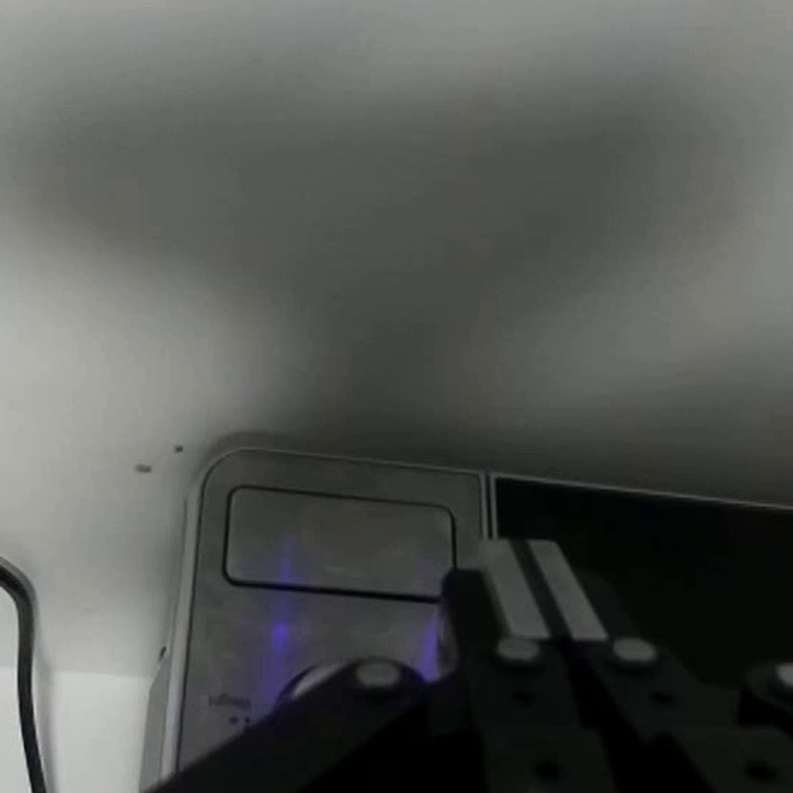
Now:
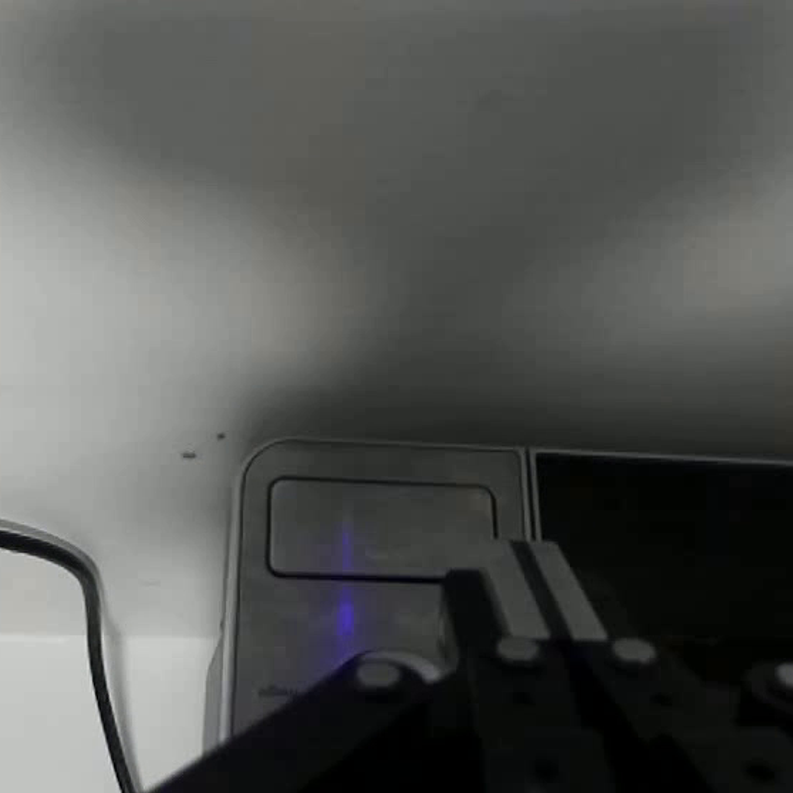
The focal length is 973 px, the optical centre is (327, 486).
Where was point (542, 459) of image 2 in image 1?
[500, 484]
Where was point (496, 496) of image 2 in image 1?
[456, 517]
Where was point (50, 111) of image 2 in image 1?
[41, 80]
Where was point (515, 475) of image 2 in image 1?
[474, 497]
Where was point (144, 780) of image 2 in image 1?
out of view
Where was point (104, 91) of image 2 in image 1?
[98, 63]
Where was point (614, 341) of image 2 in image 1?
[577, 367]
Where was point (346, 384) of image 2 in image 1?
[310, 398]
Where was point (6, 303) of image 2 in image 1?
out of view
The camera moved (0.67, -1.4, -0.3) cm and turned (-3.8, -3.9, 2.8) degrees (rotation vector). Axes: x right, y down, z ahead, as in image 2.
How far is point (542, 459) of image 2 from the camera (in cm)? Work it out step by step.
Match in image 1: (500, 484)
Lens distortion: small
Corrected for the turn = (500, 484) rotated by (3.8, 3.9, -2.8) degrees = (568, 409)
Disparity in y = 409 - 459 = -50 px
Pixels from centre = 409 - 486 = -77 px
Depth = (focal length * move down - pixels from centre * move ahead) / disparity = (973 * (-1.4) - (-77) * (-0.3)) / (-50) = (-1362.2 - 23.1) / (-50) = -1385.3 / (-50) = 27.7 cm
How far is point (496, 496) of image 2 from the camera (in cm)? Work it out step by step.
Match in image 1: (456, 517)
Lens distortion: small
Corrected for the turn = (456, 517) rotated by (3.8, 3.9, -2.8) degrees = (524, 444)
Disparity in y = 444 - 496 = -52 px
Pixels from centre = 444 - 486 = -42 px
Depth = (focal length * move down - pixels from centre * move ahead) / disparity = (973 * (-1.4) - (-42) * (-0.3)) / (-52) = (-1362.2 - 12.6) / (-52) = -1374.8 / (-52) = 26.4 cm
